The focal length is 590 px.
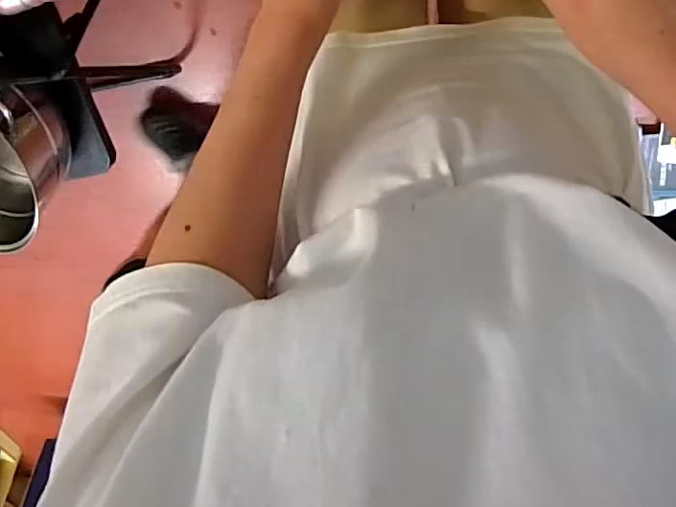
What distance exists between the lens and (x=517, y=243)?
0.266 m

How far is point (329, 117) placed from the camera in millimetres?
426

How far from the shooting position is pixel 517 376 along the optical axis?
21.6 centimetres

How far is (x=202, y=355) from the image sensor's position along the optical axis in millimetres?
281

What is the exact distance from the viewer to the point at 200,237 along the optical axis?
330 mm

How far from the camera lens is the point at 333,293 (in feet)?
0.838

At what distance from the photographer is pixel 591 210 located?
26.7 cm

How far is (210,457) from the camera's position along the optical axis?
0.224m

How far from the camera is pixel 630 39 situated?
25.4 cm
